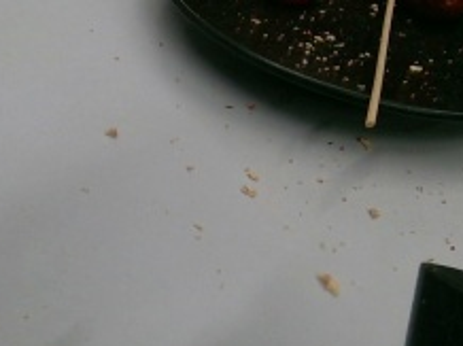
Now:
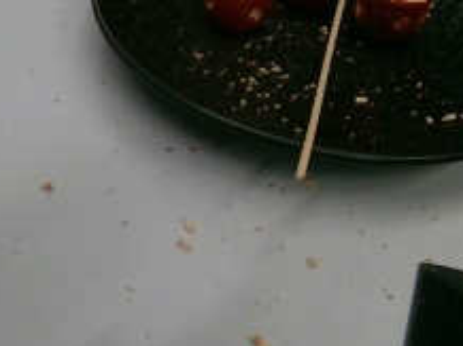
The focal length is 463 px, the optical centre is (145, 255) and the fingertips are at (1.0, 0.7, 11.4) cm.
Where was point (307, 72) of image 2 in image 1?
[361, 43]
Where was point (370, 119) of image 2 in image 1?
[427, 85]
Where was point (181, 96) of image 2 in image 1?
[248, 50]
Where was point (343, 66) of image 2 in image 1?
[395, 40]
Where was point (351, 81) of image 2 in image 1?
[404, 53]
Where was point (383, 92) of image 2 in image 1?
[436, 63]
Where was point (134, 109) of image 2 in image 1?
[193, 69]
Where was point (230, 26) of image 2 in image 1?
[284, 0]
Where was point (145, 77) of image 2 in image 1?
[210, 32]
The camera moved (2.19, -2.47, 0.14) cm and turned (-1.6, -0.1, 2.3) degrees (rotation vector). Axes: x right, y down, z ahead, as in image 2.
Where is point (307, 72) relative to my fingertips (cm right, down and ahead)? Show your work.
Same point in image 1: (361, 43)
Lens distortion: small
Corrected for the turn = (361, 43) rotated by (1.6, 0.1, -2.3) degrees = (356, 18)
Parallax in y = 18 - 72 = -54 px
Pixels from centre = 18 - 255 = -237 px
Depth = (focal length * move down - pixels from centre * move ahead) / parallax = (463 * (-2.47) - (-237) * 0.14) / (-54) = (-1143.61 - (-33.18)) / (-54) = -1110.43 / (-54) = 20.6 cm
Right of the camera = (x - centre x) * depth / focal length = (307 - 145) * 20.6 / 463 = 7.2 cm
Down from the camera = (y - centre y) * depth / focal length = (72 - 255) * 20.6 / 463 = -8.1 cm
Offset = (right, down, depth) - fingertips = (7.2, -8.1, 20.6) - (1.0, 0.7, 11.4) = (6.2, -8.8, 9.2) cm
Between the fingers? no
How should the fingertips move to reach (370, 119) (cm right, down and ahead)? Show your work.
Same point in image 1: (427, 85)
Lens distortion: small
Corrected for the turn = (427, 85) rotated by (1.6, 0.1, -2.3) degrees = (424, 59)
Parallax in y = 59 - 119 = -60 px
Pixels from centre = 59 - 255 = -196 px
Depth = (focal length * move down - pixels from centre * move ahead) / parallax = (463 * (-2.47) - (-196) * 0.14) / (-60) = (-1143.61 - (-27.44)) / (-60) = -1116.17 / (-60) = 18.6 cm
Right of the camera = (x - centre x) * depth / focal length = (370 - 145) * 18.6 / 463 = 9.0 cm
Down from the camera = (y - centre y) * depth / focal length = (119 - 255) * 18.6 / 463 = -5.5 cm
Offset = (right, down, depth) - fingertips = (9.0, -5.5, 18.6) - (1.0, 0.7, 11.4) = (8.0, -6.2, 7.2) cm
Between the fingers? no
